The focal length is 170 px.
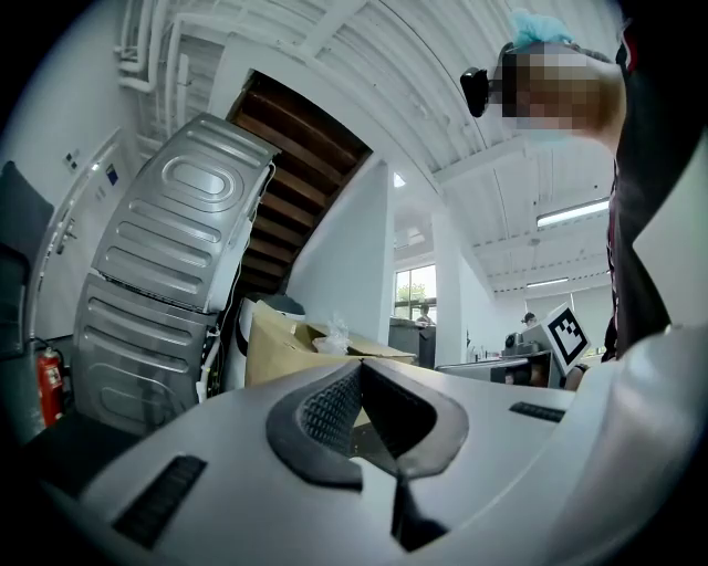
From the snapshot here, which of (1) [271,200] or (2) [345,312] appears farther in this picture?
(1) [271,200]

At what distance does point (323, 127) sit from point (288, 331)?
1708 millimetres

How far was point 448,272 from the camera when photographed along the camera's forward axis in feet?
5.218

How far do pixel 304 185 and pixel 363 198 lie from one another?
0.630 m

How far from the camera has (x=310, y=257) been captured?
2.074 m

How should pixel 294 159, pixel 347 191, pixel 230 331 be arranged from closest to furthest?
1. pixel 230 331
2. pixel 294 159
3. pixel 347 191

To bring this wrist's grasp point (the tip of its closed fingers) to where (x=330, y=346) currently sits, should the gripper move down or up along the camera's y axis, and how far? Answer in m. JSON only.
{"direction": "down", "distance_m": 0.183}

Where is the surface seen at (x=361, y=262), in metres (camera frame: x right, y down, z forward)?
(0.049, -0.134, 1.245)

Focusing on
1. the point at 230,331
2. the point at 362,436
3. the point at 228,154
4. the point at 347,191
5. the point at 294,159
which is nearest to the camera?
the point at 362,436

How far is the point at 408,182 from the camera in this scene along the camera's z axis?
1569mm

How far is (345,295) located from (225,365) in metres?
1.050

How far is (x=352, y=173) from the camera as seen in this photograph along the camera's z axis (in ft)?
5.011

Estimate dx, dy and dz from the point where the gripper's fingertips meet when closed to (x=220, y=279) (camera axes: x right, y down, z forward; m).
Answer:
(-0.504, -0.058, 0.415)

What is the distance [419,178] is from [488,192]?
42.92 inches

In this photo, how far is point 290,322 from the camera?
880mm

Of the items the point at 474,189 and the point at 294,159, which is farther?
the point at 474,189

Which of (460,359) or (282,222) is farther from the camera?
(282,222)

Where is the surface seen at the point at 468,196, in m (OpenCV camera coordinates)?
(1.500, -1.112, 1.825)

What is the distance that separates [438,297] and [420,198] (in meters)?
1.139

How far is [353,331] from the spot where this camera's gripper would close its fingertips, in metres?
1.011

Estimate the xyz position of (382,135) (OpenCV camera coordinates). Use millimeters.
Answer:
(229, -1210, 1129)

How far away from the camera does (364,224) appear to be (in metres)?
1.372

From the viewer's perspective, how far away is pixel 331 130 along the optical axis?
125.5 cm

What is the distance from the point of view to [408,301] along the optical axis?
372.0 cm

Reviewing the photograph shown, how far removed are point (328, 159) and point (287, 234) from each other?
0.947 meters

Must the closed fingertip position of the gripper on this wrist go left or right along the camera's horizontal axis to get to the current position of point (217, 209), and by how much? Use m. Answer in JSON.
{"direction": "left", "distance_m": 0.534}

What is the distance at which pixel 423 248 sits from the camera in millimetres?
3405
